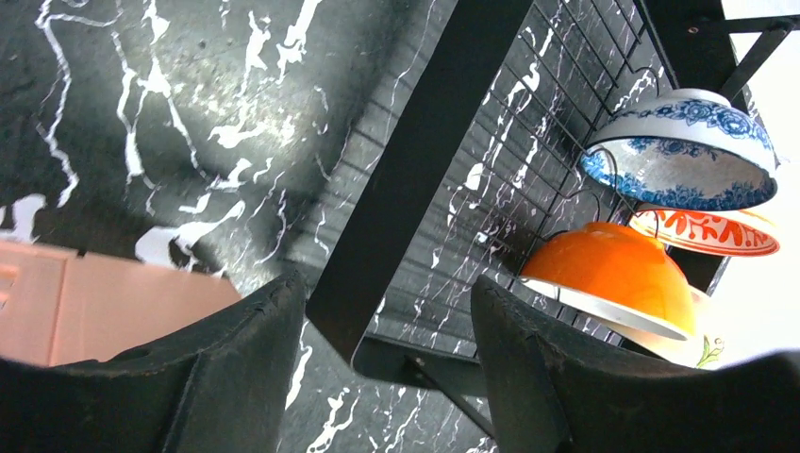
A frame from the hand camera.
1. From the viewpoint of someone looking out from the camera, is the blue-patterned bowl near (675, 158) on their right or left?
right
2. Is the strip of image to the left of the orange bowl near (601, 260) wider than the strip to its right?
yes
